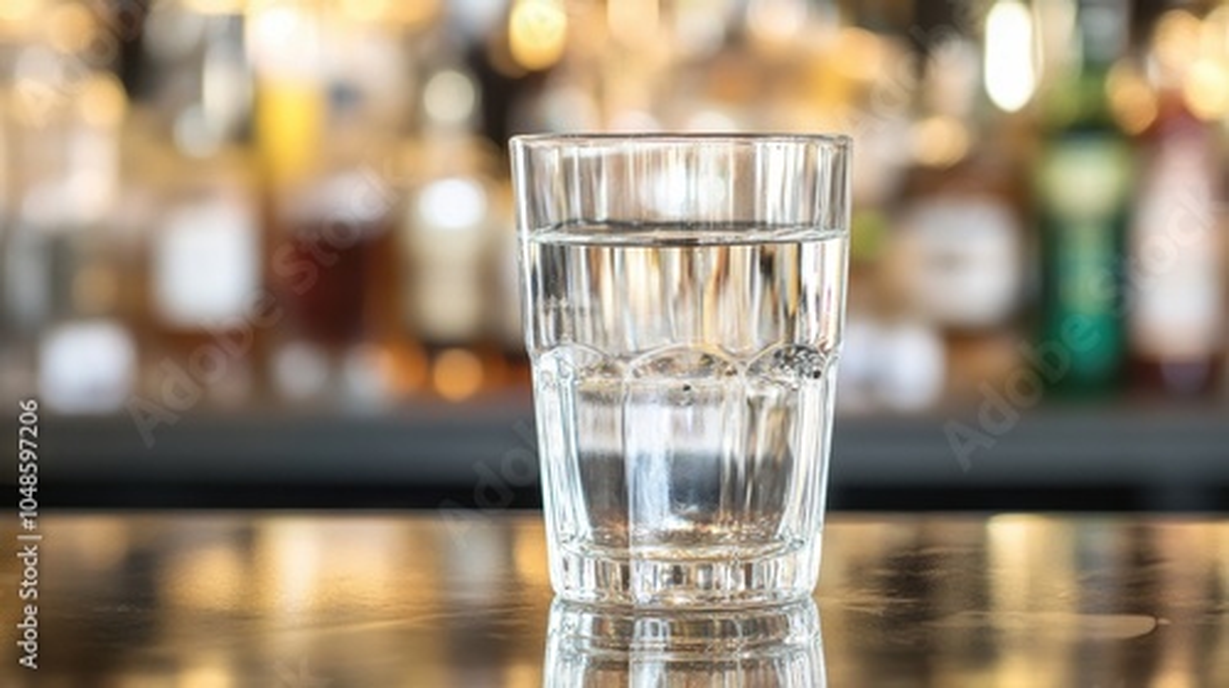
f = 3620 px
Query: how wide would u say the glass of water seen at column 684, row 357 is
Roughly is fine.
Result: Somewhere near 3 in.
Query: I want to know how far the glass rim is from the camera. Roughly is fine.
Result: I'd estimate 36 in.
Query: What is the depth value of the glass of water seen at column 684, row 357? Roughly is fine.
Result: It's about 36 in away.
